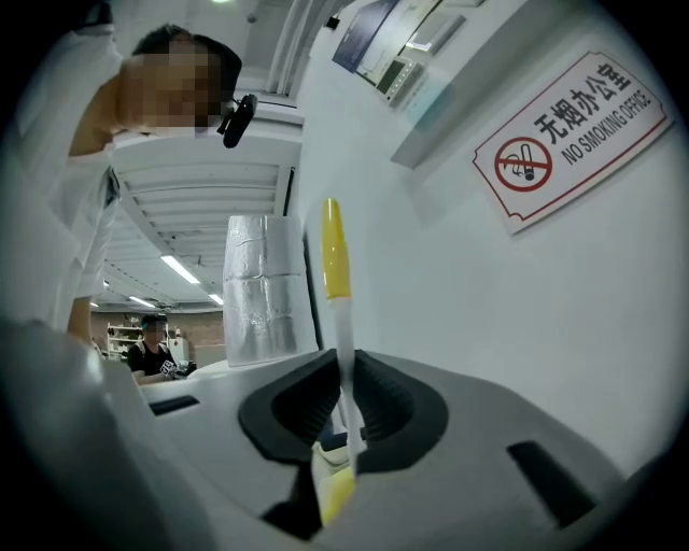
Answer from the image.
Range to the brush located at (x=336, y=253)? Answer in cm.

I'd say 10.2 cm.

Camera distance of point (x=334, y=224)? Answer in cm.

Roughly 11.1 cm from the viewpoint.

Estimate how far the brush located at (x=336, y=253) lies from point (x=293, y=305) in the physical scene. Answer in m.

That's roughly 0.606 m.

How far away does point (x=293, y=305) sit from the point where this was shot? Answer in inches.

Maybe 25.5 in.

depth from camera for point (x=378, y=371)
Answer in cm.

7.3 cm or so.

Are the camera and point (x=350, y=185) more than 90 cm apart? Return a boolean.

False

